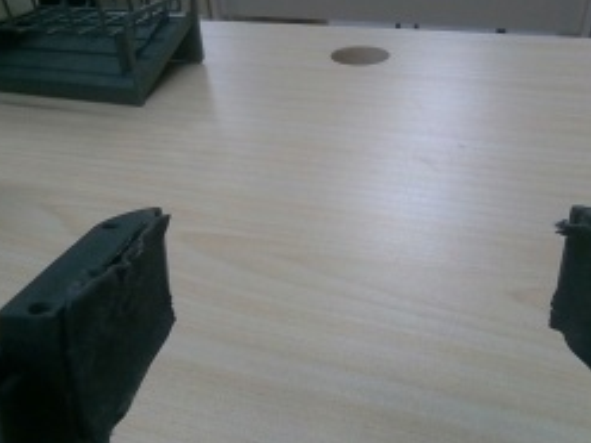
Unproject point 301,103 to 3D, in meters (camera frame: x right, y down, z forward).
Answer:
(0.004, -0.082, 0.357)

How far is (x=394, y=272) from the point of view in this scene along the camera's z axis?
0.705 ft

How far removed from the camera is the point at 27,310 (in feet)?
0.215

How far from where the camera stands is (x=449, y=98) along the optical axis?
0.352 metres

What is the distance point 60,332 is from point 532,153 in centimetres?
28.1

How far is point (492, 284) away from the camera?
206mm

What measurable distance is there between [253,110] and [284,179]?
9.5 cm

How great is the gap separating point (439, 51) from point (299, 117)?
0.567 feet

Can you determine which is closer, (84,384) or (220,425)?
(84,384)

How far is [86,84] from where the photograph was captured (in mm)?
373

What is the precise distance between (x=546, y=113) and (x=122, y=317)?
1.058ft

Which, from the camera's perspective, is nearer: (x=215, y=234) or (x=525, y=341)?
(x=525, y=341)

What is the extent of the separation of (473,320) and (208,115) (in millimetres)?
228

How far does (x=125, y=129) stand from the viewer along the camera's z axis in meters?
0.338

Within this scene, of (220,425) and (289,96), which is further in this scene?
(289,96)

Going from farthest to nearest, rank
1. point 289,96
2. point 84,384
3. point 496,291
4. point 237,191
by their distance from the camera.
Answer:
point 289,96 → point 237,191 → point 496,291 → point 84,384

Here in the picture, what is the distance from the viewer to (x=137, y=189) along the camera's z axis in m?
0.278

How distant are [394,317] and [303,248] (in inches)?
2.14

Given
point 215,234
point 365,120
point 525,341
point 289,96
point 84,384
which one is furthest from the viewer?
point 289,96

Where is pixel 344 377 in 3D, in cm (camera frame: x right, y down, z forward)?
(1.7, 5.2, 17.5)

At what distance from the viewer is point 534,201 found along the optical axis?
251mm

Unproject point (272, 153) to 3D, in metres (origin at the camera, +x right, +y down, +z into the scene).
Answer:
(-0.013, -0.040, 0.302)

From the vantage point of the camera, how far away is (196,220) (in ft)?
0.828
